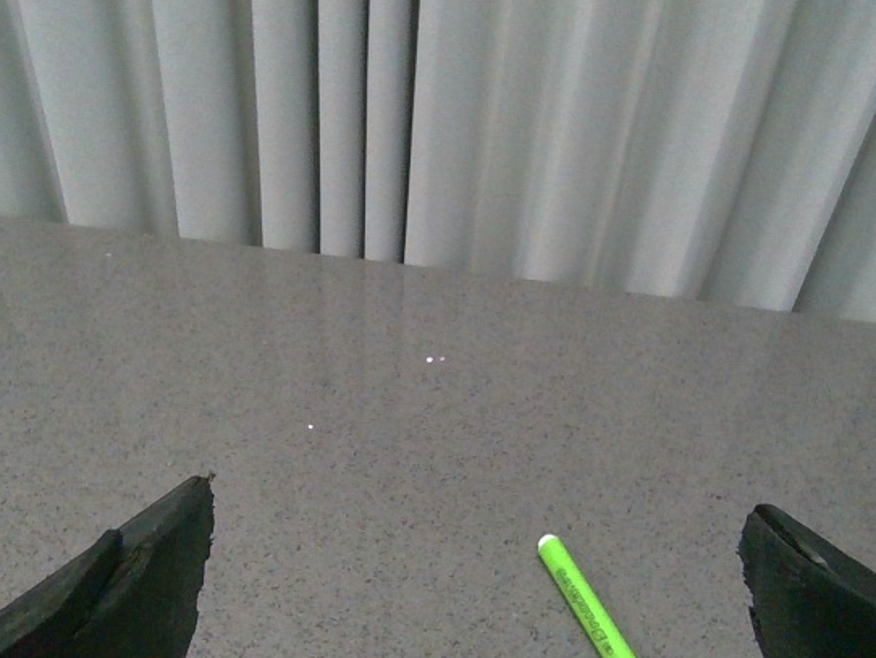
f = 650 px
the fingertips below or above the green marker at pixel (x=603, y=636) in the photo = Above.
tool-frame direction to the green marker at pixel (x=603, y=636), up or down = Down.
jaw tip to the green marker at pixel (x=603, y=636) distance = 27.2 centimetres.
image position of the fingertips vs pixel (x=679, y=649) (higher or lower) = Higher.
